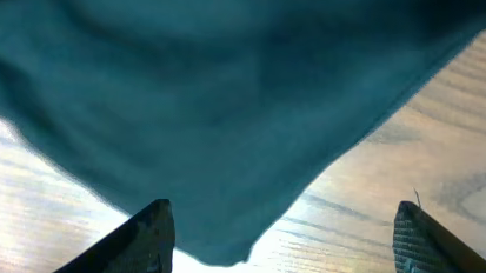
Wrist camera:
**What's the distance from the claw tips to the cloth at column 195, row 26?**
around 111 mm

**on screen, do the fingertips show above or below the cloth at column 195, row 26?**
below

